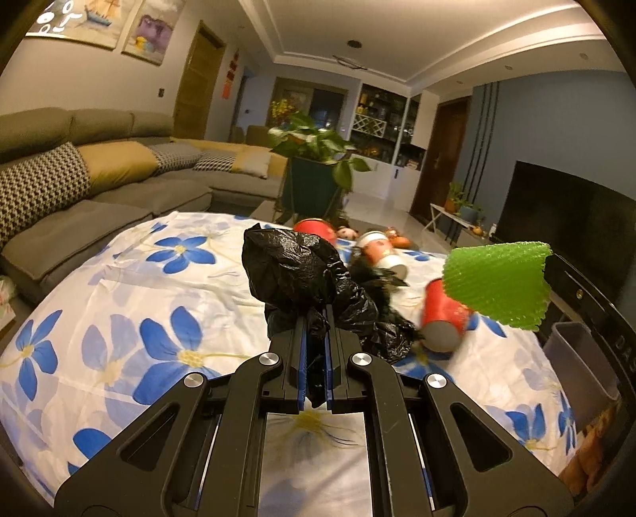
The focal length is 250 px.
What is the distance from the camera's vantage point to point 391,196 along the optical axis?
4.669 meters

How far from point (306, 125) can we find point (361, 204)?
11.246 feet

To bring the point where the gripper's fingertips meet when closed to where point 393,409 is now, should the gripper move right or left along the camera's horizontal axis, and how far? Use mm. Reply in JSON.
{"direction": "right", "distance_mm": 21}

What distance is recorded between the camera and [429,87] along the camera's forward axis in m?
3.302

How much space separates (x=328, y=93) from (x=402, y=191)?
8.411ft

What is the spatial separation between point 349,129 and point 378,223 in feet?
8.620

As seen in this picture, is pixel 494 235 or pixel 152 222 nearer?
pixel 152 222

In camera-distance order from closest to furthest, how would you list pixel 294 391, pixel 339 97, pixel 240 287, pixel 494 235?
pixel 294 391 → pixel 240 287 → pixel 494 235 → pixel 339 97

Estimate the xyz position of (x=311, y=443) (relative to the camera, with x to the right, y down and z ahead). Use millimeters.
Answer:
(-4, 135, 134)

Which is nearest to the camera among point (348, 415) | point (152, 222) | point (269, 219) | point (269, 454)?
point (269, 454)

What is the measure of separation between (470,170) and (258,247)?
3518 mm

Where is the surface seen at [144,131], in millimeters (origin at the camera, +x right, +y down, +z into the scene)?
(-1413, -1008, 1436)

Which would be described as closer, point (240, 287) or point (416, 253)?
point (240, 287)

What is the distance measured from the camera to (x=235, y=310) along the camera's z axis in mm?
231

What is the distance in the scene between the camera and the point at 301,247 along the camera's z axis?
11.7cm

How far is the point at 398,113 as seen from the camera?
14.117ft

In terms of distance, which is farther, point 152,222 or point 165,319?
point 152,222

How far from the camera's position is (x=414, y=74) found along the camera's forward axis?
10.819 ft

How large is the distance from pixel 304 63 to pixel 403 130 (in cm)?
247.4

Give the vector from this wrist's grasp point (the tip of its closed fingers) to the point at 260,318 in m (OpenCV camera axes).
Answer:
(-0.056, 0.031, 0.106)

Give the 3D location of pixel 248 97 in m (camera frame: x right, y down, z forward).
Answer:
(-1.417, -3.281, 4.179)

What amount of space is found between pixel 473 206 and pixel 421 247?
88.8 centimetres

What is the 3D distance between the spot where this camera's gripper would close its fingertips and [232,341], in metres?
0.113

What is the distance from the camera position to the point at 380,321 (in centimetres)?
13.9

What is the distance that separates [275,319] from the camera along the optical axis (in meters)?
0.112

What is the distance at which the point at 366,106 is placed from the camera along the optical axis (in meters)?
4.318

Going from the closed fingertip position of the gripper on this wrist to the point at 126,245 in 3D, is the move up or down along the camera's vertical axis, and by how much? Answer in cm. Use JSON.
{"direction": "up", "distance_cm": 4.5}
